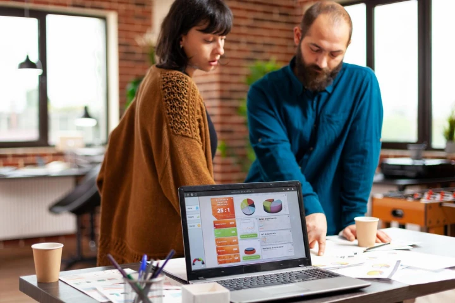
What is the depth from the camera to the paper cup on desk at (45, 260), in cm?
142.1
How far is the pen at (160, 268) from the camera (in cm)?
115.1
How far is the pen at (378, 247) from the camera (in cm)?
177.9
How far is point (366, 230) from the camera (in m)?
1.796
